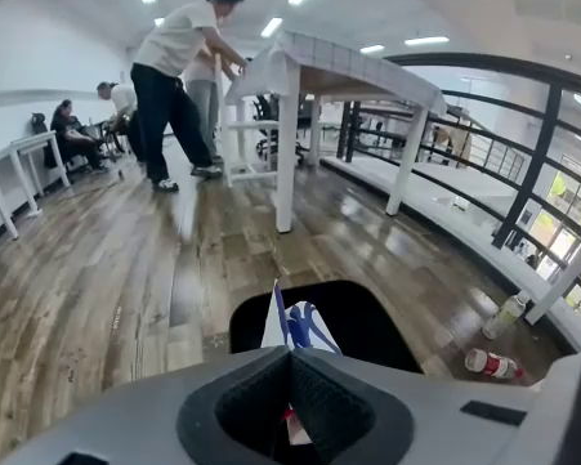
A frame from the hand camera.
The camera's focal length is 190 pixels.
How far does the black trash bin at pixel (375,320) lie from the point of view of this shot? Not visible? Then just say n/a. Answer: 261 millimetres
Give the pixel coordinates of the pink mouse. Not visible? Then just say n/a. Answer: n/a
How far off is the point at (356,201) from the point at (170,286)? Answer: 1163 millimetres
